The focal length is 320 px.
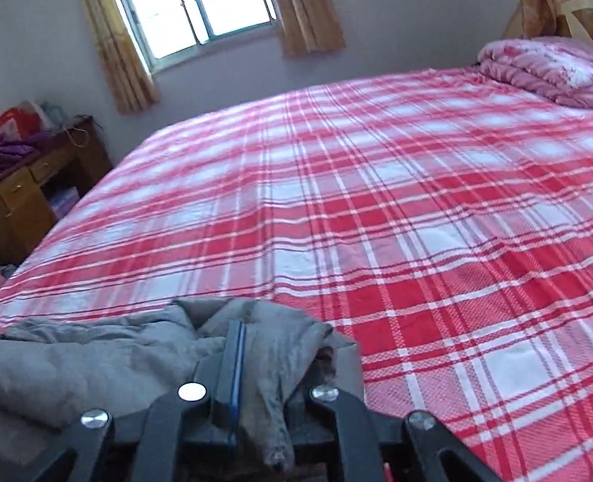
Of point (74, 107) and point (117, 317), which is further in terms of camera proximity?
point (74, 107)

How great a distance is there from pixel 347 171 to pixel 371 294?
26.3 centimetres

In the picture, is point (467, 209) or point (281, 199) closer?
point (467, 209)

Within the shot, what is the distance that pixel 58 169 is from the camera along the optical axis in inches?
60.31

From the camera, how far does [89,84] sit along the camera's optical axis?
177.4cm

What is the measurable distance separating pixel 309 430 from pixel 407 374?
0.169 metres

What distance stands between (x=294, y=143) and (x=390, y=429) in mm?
650

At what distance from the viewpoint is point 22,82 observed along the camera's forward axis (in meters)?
1.623

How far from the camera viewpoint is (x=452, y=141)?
514mm

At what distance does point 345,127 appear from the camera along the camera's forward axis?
68.6 cm

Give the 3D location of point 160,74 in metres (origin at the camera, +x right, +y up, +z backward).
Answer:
(-0.901, 1.174, -1.830)

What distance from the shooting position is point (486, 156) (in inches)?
17.60

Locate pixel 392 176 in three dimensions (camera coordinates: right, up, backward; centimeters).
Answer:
(14.6, 9.6, -45.5)

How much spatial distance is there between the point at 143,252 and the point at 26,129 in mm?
2102

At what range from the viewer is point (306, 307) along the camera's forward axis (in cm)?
29.1

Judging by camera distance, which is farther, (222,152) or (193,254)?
(222,152)

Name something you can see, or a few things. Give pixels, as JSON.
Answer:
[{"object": "folded pink blanket", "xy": [560, 68]}, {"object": "jacket", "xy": [57, 373]}]

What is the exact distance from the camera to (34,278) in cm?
46.6
